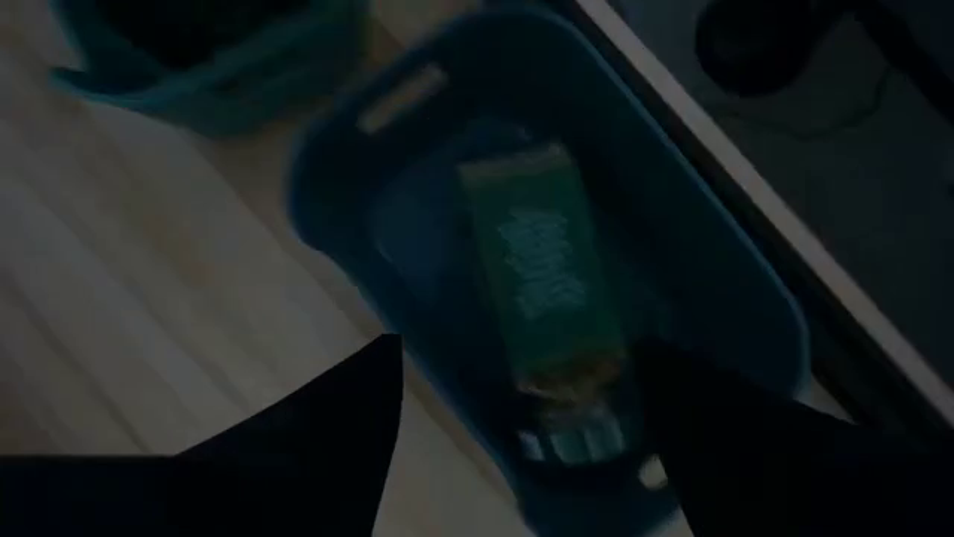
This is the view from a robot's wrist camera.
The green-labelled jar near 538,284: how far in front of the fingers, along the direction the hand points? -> 5.0 centimetres
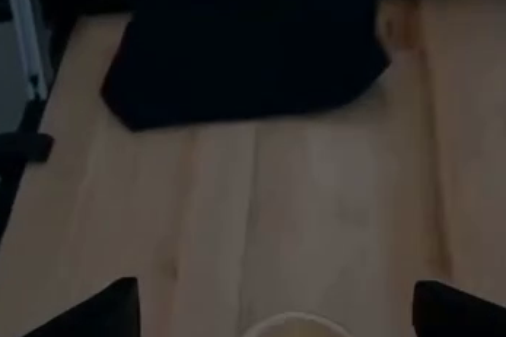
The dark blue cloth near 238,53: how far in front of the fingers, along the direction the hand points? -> 32.3 centimetres
